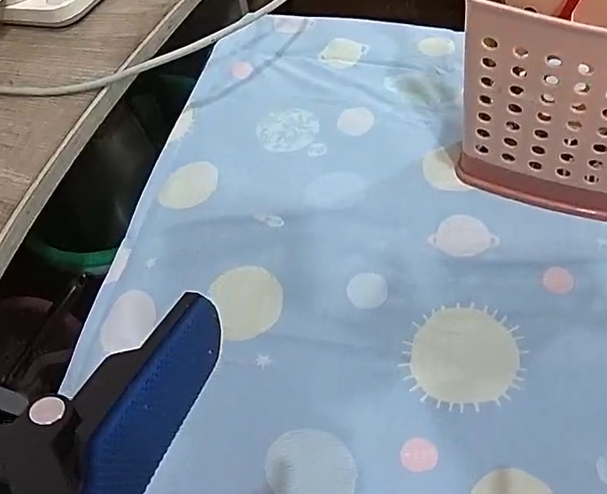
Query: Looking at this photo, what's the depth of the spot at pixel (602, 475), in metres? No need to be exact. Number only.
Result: 0.24
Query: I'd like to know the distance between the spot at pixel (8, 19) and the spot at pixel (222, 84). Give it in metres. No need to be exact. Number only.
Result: 0.27
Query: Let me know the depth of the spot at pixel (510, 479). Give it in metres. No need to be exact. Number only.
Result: 0.26
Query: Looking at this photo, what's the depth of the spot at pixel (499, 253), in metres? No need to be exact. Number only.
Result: 0.33
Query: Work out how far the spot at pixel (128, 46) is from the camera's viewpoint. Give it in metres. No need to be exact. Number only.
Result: 0.44
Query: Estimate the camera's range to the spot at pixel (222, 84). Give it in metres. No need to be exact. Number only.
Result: 0.48
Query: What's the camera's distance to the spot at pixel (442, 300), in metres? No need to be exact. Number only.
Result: 0.32
